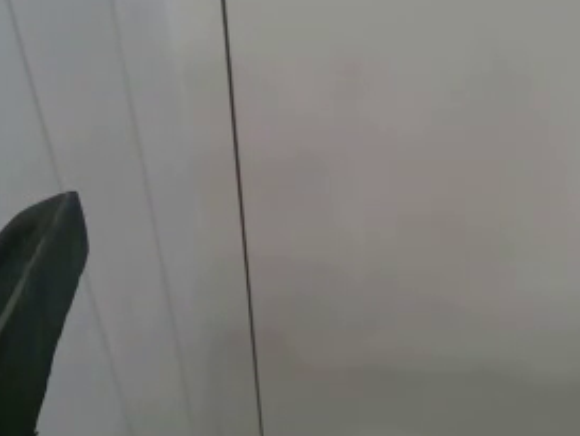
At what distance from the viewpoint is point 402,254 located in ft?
1.864

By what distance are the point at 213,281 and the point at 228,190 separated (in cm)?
9.6

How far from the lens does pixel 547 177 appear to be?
0.519m

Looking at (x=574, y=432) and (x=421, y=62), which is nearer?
(x=421, y=62)

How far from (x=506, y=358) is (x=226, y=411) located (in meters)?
0.278

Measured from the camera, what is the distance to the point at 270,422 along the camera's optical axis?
706 millimetres

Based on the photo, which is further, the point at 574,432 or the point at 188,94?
the point at 574,432

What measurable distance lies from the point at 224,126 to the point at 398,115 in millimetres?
125

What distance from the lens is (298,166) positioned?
0.523 metres

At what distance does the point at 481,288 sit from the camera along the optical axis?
581 millimetres

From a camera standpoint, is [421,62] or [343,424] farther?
[343,424]

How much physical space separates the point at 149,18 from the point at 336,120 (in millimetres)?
148

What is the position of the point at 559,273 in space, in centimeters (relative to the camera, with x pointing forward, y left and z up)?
(57.2, -22.4, -4.6)

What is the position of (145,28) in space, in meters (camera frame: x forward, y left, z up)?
(0.417, 0.086, 0.112)

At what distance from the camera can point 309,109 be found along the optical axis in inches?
19.45

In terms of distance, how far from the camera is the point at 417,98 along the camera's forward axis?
48.4 centimetres

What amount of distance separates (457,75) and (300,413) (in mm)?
384

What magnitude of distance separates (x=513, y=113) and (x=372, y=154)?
0.102 m

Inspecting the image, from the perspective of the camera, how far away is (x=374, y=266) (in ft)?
1.884

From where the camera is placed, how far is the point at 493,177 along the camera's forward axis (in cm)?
52.1

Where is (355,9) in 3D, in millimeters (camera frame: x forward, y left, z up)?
(447, -42, 133)
